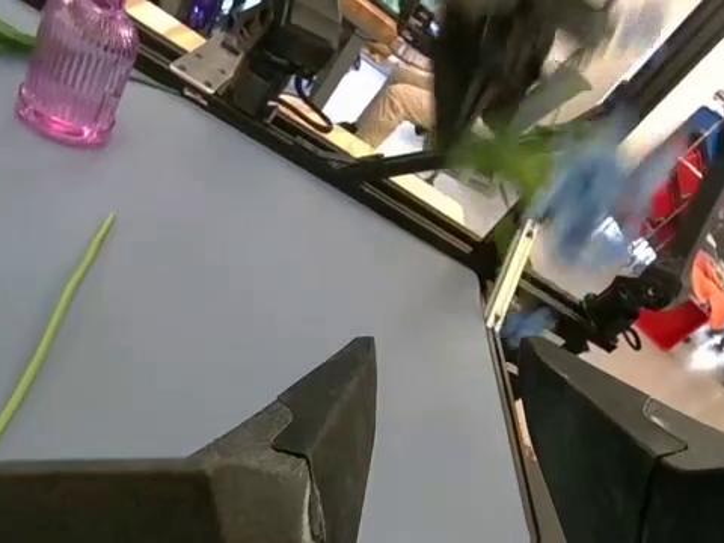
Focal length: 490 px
The z-distance from the camera to the spot at pixel (x=261, y=270) is 43.0 cm.
distance from the spot at pixel (x=679, y=406) to the spot at pixel (x=495, y=516) is roughly 351.0 cm
The pink vase at pixel (x=76, y=76) has a depth from the camera of 37.6 cm.
The z-distance from the camera to the spot at pixel (x=172, y=169) is 45.7 cm.
The straight-line distance between the pink vase at pixel (x=76, y=76) and the spot at pixel (x=261, y=270) is 19.7 cm.
Of the pair the spot at pixel (x=432, y=463) and the spot at pixel (x=679, y=406), the one farther out is the spot at pixel (x=679, y=406).
Of the spot at pixel (x=495, y=516) and the spot at pixel (x=376, y=110), the one with the larger depth is the spot at pixel (x=376, y=110).
The camera is separated from the spot at pixel (x=513, y=385) by 55.0 cm.
